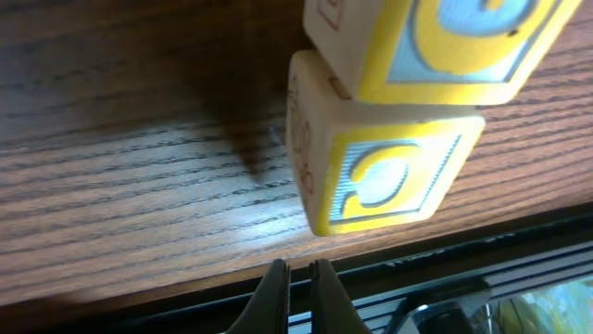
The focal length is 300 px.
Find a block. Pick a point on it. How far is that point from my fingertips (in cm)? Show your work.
Where the fingertips would meet: at (294, 274), depth ≈ 9.5 cm
Block: at (412, 51), depth ≈ 3.9 cm
Forward = object depth - fingertip depth = 3.9 - 9.5 = -5.6 cm
Right of the fingertips ≈ 1.6 cm
Down from the fingertips ≈ -4.9 cm
Total distance = sqrt(forward^2 + right^2 + down^2) = sqrt((-5.6)^2 + 1.6^2 + (-4.9)^2) = 7.6 cm
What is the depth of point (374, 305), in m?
0.135
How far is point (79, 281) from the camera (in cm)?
10.6
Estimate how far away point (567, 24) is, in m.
0.078
